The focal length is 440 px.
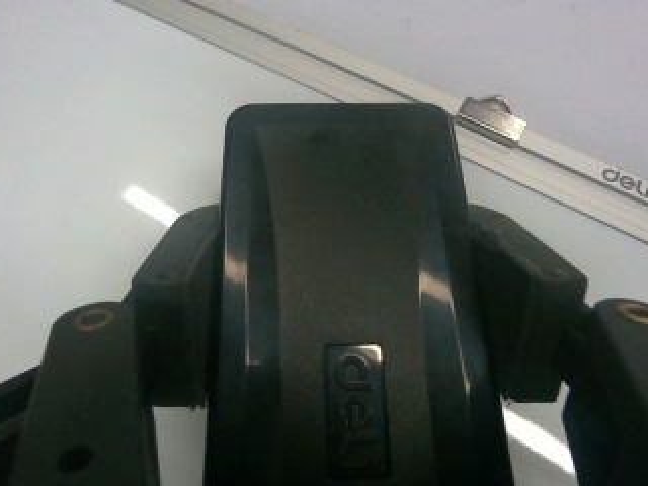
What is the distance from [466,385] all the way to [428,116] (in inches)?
1.97

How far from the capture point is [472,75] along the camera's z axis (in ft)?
0.482

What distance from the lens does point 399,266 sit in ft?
0.255

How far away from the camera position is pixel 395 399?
69mm

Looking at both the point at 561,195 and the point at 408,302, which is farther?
the point at 561,195

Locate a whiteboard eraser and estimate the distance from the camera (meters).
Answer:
(343, 294), 0.075 meters

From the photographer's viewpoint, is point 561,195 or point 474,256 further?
point 561,195

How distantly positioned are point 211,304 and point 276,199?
0.022 metres

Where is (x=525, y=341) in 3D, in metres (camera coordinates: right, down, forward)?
(0.031, 0.015, 0.069)

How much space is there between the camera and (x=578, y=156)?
12.1 centimetres

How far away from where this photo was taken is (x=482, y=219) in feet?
0.284

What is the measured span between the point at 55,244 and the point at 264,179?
67mm

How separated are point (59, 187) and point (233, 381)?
85mm

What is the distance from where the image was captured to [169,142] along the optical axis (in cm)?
12.4

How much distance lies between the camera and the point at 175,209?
0.380ft

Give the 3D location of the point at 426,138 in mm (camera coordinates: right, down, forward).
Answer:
(19, -20, 85)

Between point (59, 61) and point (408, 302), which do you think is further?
point (59, 61)

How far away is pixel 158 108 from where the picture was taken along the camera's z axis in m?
0.129
